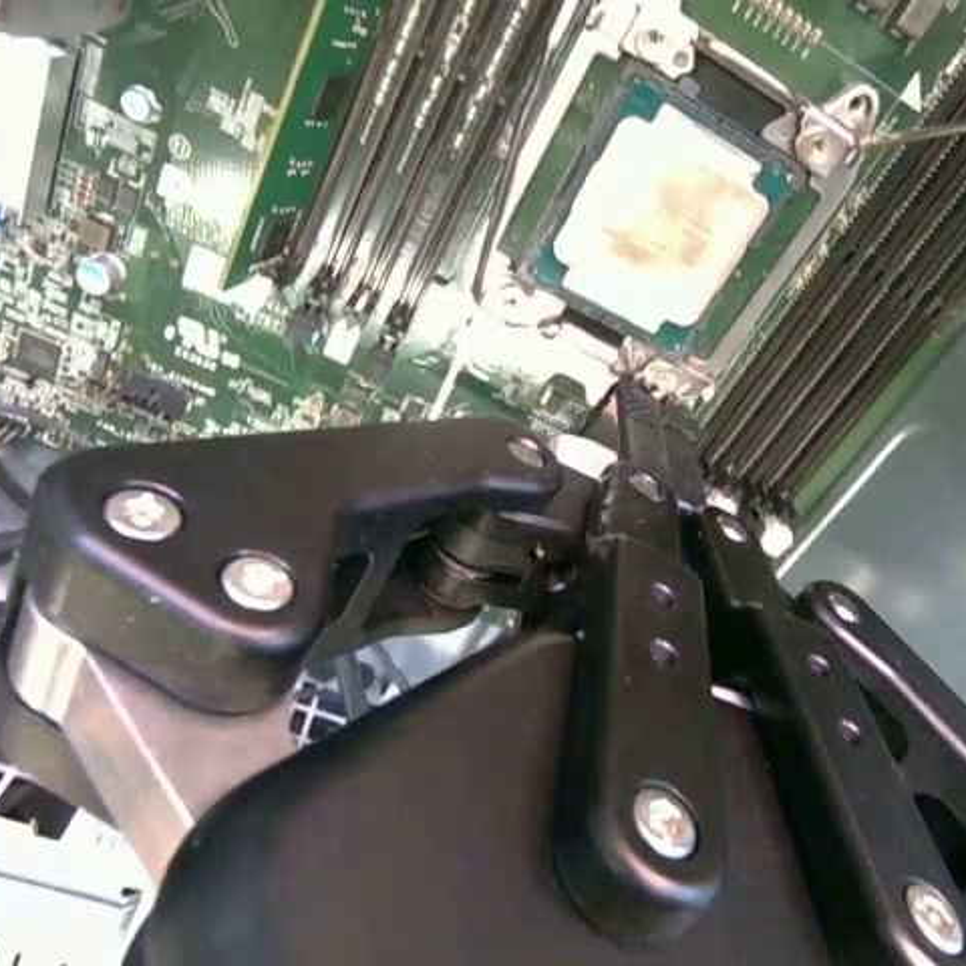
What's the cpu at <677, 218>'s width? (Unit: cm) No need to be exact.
Maybe 4 centimetres.
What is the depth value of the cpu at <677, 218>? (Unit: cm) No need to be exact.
It's 20 centimetres away.
